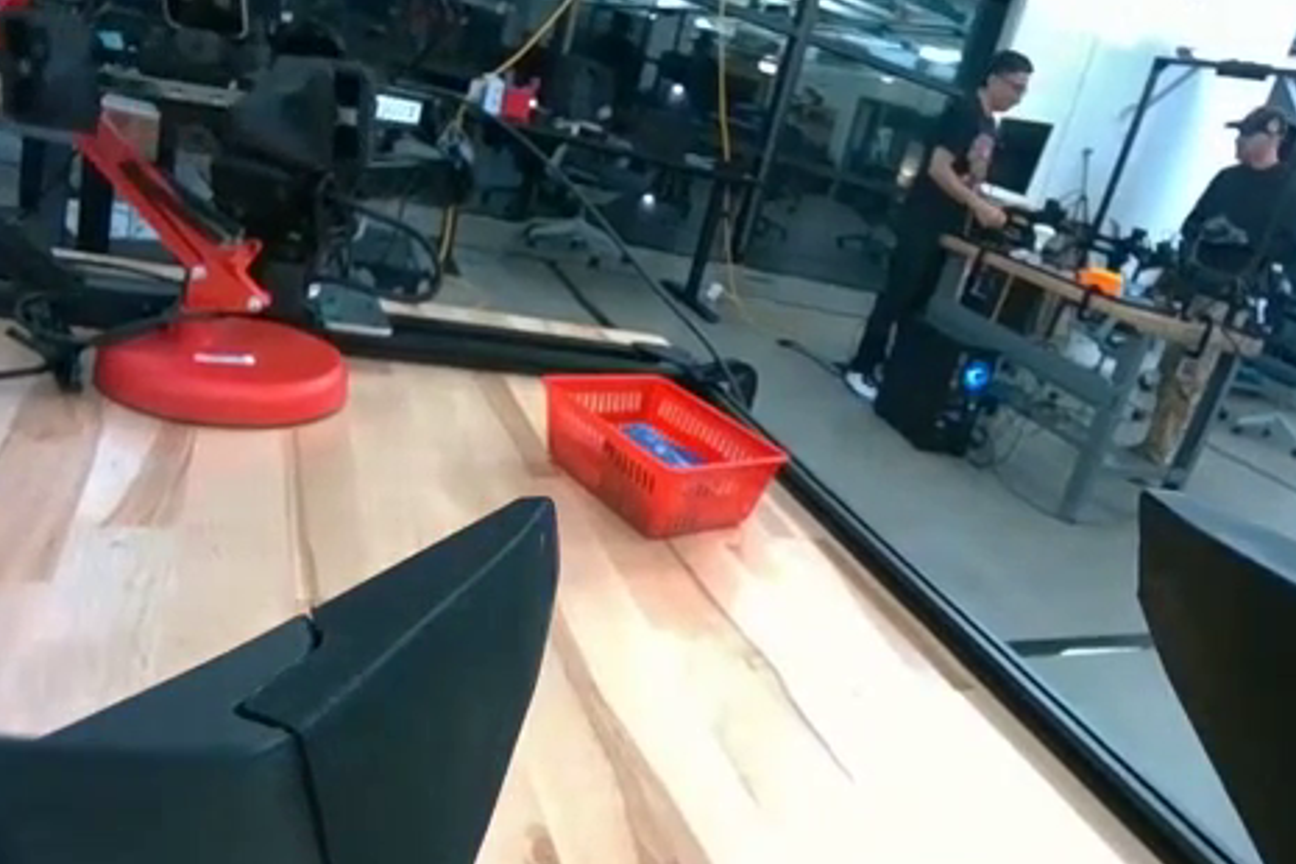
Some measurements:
The breadth of the red basket at (670, 497) is about 6.7 in.
